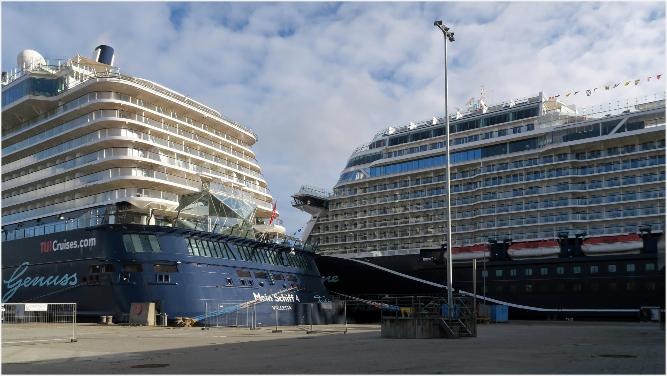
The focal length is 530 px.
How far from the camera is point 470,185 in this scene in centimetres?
4347

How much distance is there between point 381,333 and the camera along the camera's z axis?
62.2 feet

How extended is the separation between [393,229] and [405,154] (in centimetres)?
690

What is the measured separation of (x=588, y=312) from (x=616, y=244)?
15.6ft

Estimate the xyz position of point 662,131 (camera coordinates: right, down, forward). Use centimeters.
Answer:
(2232, -384, 3594)

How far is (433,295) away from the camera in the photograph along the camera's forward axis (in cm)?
3984

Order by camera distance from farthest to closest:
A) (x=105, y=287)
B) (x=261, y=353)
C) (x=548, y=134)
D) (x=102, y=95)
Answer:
(x=548, y=134)
(x=102, y=95)
(x=105, y=287)
(x=261, y=353)

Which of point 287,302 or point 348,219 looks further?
point 348,219

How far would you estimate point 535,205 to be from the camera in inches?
1561

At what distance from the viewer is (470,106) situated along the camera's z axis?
50.2 m

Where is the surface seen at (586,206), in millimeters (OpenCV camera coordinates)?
(17855, 1289, 37375)

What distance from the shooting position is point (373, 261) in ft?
141

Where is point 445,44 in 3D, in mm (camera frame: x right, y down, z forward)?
(5264, -6769, 25031)

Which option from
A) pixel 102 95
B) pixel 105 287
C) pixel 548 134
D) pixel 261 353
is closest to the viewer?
pixel 261 353

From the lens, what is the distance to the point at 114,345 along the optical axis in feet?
47.8

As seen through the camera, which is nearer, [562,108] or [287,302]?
[287,302]

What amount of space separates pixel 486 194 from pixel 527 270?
7.63 m

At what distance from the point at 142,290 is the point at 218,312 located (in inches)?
145

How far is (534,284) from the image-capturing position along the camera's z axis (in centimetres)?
3628

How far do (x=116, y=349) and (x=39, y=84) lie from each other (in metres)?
24.7

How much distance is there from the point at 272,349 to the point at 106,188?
19016 mm

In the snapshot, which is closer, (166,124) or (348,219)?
(166,124)

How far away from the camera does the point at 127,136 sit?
29.0m
